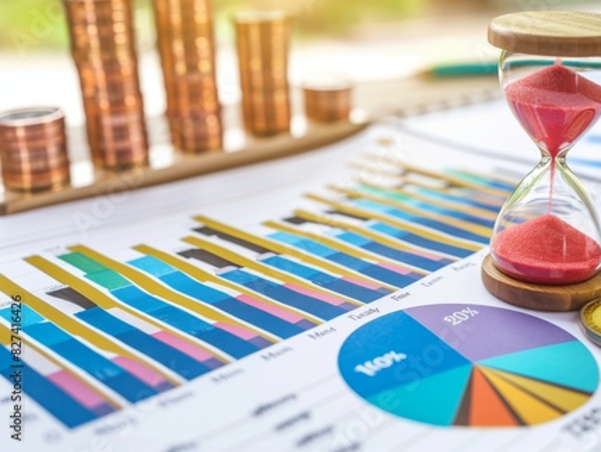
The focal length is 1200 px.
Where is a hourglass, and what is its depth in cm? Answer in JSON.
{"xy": [555, 121], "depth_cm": 34.4}
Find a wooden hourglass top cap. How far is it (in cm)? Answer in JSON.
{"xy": [563, 34], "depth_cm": 33.4}
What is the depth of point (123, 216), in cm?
43.3
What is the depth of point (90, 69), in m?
0.444
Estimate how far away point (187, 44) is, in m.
0.464
